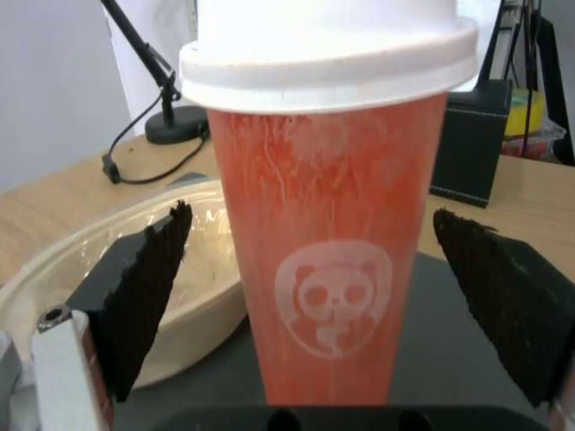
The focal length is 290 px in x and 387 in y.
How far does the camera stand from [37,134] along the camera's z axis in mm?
817

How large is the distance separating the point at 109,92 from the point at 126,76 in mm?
68

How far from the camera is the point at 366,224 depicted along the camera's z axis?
0.072 m

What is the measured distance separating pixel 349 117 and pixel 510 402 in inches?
8.29

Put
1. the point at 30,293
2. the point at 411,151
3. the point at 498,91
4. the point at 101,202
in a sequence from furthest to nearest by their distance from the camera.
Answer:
1. the point at 101,202
2. the point at 498,91
3. the point at 30,293
4. the point at 411,151

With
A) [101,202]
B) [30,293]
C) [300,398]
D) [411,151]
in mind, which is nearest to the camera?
[411,151]

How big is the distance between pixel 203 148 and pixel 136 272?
49.9 cm

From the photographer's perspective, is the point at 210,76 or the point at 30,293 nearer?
the point at 210,76

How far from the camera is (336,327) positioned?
0.089 metres

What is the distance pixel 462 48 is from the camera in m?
0.064

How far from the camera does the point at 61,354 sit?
0.060m

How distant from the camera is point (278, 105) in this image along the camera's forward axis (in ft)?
0.209

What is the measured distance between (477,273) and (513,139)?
69.6 cm

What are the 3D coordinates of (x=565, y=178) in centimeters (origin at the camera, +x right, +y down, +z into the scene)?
(37.3, -3.7, 38.3)

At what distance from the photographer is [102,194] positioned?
0.444 metres

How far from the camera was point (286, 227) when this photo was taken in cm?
7.5

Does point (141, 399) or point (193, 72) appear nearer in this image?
point (193, 72)

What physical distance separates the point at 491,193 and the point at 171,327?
0.397 metres

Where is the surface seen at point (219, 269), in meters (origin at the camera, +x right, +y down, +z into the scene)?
(-0.059, 0.036, 0.254)

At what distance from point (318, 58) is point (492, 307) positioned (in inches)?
3.11

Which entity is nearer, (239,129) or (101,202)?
(239,129)

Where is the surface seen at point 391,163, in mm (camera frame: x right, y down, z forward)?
(25, -9, 68)

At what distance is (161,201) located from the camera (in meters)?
0.274
